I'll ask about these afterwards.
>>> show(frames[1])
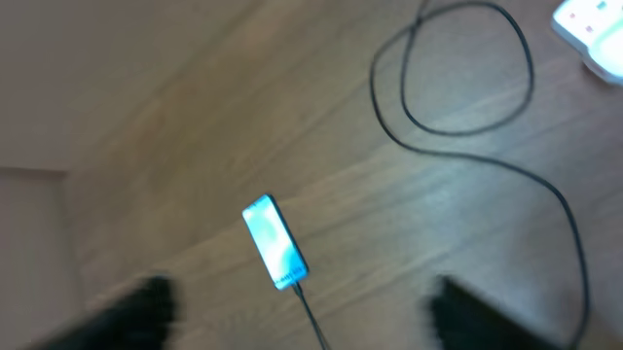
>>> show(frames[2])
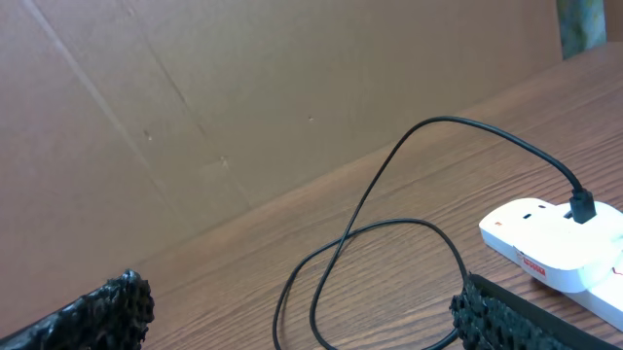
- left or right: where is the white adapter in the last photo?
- right
